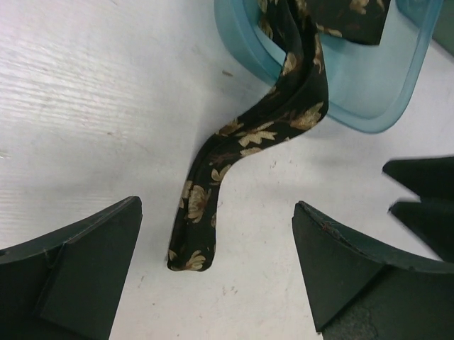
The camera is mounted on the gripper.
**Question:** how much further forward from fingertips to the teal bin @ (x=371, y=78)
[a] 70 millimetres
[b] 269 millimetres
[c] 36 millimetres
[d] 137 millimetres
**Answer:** b

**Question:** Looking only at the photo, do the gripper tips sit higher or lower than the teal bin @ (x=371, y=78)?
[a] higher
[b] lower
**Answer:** b

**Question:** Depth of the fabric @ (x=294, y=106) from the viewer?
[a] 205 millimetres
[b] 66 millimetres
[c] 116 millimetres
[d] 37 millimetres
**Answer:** a

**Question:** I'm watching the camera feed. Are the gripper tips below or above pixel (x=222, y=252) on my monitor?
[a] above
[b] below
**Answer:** a

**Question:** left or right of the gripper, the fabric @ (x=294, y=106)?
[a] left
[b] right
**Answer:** b

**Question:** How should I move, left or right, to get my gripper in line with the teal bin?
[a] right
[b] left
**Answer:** a

